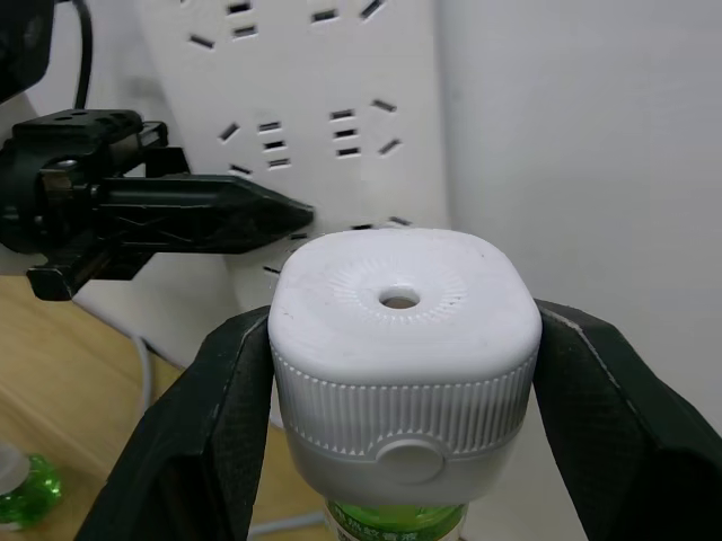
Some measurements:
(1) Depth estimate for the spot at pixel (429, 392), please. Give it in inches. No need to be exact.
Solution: I'd say 3 in.
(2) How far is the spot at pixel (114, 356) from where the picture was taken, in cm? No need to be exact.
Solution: Depth: 42 cm.
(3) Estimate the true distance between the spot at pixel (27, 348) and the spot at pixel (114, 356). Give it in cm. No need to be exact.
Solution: About 9 cm apart.
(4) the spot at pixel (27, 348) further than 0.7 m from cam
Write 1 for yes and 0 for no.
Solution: 0
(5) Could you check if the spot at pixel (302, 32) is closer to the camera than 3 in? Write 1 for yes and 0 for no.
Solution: 0
